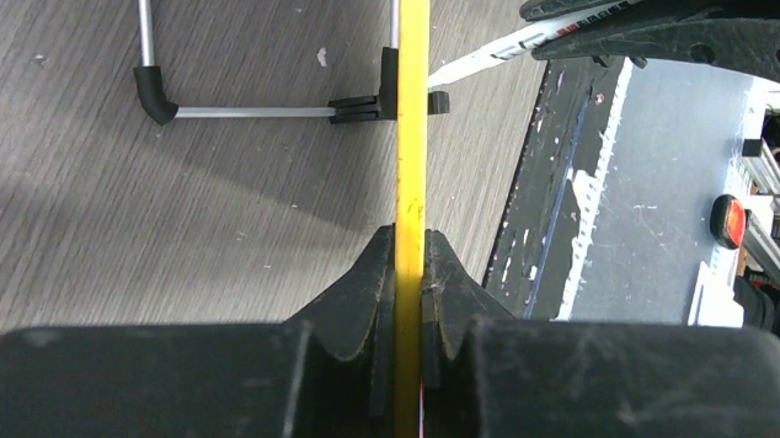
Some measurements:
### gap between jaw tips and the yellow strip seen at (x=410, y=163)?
About 0.047 m

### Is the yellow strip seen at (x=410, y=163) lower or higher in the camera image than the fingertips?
Higher

